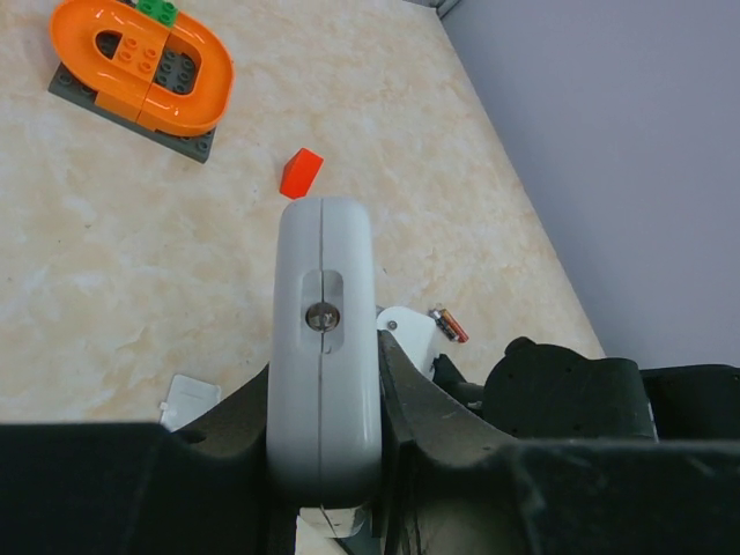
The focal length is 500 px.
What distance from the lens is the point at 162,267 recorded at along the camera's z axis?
0.373m

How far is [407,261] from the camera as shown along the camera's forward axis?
21.99 inches

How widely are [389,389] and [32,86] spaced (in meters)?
0.396

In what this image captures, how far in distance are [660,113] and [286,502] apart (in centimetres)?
79.7

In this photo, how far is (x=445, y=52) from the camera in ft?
2.653

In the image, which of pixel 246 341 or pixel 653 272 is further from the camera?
pixel 653 272

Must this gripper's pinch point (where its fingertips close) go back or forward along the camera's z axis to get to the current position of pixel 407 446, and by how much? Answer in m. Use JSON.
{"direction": "back", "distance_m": 0.070}

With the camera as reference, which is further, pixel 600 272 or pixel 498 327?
pixel 600 272

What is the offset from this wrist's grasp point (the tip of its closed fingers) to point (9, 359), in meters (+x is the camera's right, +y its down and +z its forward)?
(-0.211, 0.030, 0.140)

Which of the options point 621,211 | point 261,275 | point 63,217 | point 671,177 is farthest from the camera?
point 621,211

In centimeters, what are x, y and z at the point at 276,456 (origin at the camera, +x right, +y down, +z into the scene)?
(-1.4, 2.7, 7.6)

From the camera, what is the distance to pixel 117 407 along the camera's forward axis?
31.9 cm

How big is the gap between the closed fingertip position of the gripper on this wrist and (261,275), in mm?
294

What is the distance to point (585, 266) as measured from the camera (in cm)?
82.0

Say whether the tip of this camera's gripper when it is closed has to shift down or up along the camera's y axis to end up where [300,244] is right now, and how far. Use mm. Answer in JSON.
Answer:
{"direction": "up", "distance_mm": 25}

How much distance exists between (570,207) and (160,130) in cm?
64.2

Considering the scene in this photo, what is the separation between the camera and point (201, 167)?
1.409 feet

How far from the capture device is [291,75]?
1.803 feet

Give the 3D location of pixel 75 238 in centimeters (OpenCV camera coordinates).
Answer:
(-20.8, -2.7, 33.9)

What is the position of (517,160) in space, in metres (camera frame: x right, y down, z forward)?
(0.242, -0.194, 0.841)

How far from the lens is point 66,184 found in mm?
348

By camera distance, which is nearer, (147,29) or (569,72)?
(147,29)

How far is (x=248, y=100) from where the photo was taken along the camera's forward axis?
493mm

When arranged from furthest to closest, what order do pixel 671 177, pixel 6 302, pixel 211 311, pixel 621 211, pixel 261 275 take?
1. pixel 621 211
2. pixel 671 177
3. pixel 261 275
4. pixel 211 311
5. pixel 6 302

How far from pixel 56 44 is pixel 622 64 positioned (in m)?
0.709

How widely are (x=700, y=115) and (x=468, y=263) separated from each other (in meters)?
0.371

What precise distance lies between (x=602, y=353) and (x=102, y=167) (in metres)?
0.721
